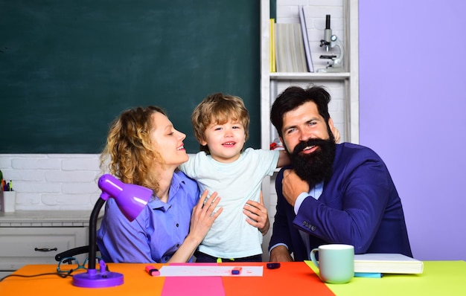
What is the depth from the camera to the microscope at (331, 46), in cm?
370.1
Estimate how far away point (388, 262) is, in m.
1.646
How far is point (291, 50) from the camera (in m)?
3.627
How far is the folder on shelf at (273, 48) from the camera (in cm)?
359.4
